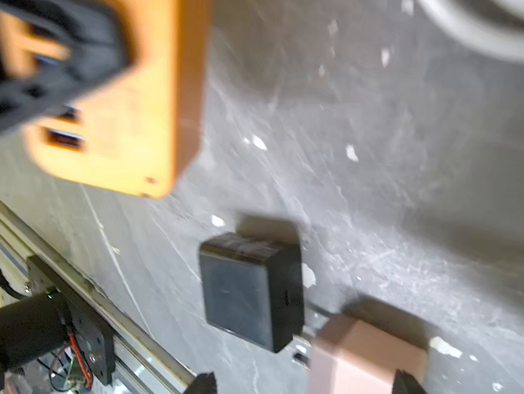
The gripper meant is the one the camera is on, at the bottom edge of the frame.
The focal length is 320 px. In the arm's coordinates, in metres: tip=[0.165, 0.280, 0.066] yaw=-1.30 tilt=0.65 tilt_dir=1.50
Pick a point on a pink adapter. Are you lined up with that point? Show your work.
Pink adapter: pixel (360, 381)
Going straight down, the gripper lands at: (381, 296)
Gap right in the image ~ 0.004 m
Gap up in the image ~ -0.021 m
Image right, in the arm's axes = (cos(yaw), sin(yaw)) = (cos(-1.30), sin(-1.30)) = (0.267, -0.964)
Image up, in the arm's axes = (-sin(yaw), cos(yaw)) = (0.964, 0.267)
Move = gap right * image right + gap up * image up = 0.004 * (0.267, -0.964) + (-0.021) * (0.964, 0.267) = (-0.019, -0.009) m
Target = tip + move = (0.165, 0.280) + (-0.019, -0.009) = (0.146, 0.271) m
Distance to move = sqrt((-0.019)**2 + (-0.009)**2) = 0.021 m
Lined up (within 0.02 m)? 0.021 >= 0.02, so no
